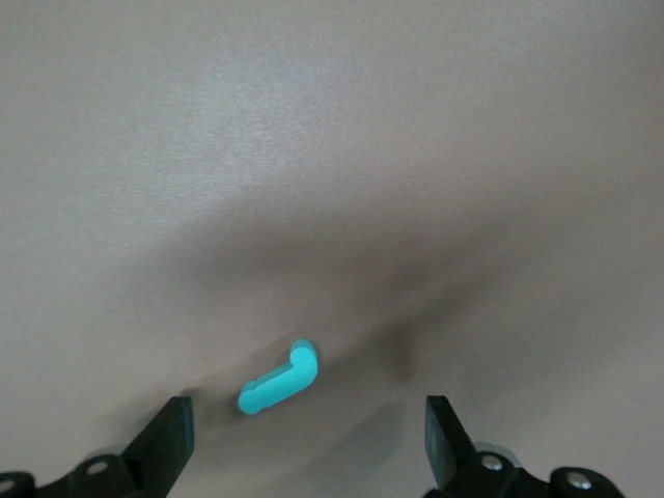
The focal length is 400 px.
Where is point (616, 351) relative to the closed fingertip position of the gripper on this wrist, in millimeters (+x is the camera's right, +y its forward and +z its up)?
(127, 1, 22)

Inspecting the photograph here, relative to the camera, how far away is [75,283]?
143 mm

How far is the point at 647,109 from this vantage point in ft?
0.50

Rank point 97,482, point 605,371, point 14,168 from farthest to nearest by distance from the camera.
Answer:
point 605,371 > point 14,168 > point 97,482

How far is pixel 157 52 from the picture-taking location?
135 mm

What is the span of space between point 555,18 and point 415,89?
0.191 ft

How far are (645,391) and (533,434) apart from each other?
2.02 inches

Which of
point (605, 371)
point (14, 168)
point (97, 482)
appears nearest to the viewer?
point (97, 482)

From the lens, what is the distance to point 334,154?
0.476ft

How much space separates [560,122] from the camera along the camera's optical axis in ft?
0.49

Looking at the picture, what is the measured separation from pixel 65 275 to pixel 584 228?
0.20m

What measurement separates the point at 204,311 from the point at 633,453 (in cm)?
18.9

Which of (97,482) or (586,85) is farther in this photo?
(586,85)

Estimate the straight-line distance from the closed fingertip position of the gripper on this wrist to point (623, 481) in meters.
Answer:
0.14

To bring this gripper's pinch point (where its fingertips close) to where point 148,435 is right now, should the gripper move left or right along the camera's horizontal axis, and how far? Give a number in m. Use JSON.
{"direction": "left", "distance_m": 0.046}

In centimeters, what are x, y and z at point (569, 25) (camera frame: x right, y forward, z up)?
(8.6, 14.7, 8.4)

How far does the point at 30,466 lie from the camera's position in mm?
149

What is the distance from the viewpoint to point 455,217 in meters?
0.15

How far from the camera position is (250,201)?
14.5 cm

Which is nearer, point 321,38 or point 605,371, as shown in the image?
point 321,38

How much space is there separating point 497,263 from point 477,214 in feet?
0.07

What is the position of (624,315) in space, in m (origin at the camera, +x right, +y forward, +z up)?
(0.118, 0.163, -0.026)

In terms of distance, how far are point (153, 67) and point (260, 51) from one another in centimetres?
3.7

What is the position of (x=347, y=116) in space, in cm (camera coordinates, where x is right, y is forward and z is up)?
(0.4, 14.4, 4.9)

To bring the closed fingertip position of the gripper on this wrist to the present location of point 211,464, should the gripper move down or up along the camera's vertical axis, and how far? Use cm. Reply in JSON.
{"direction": "down", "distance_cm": 2.0}

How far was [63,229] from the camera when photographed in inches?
5.51
